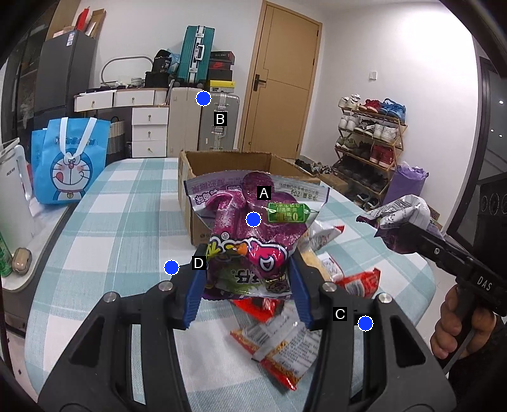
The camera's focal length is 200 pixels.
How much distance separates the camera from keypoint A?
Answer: 121 mm or so.
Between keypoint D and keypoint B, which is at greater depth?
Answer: Keypoint B lies farther out.
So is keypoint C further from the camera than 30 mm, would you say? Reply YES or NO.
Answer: YES
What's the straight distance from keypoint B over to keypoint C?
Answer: My estimate is 2387 mm.
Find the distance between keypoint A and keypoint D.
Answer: approx 243 mm
